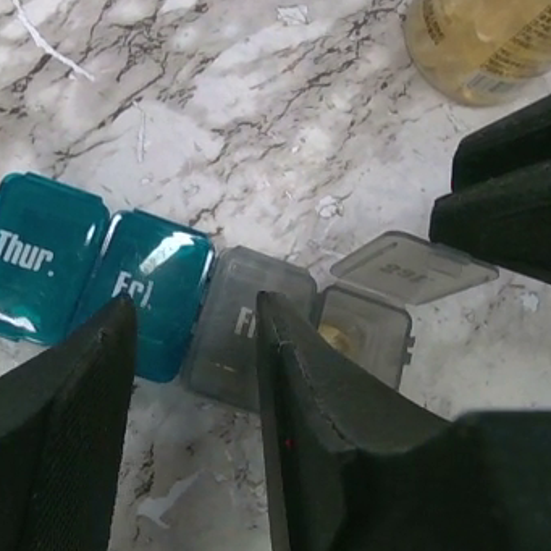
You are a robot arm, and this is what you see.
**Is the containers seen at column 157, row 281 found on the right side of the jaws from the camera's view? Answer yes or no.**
no

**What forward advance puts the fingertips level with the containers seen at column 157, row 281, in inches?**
Roughly 0.4 inches.

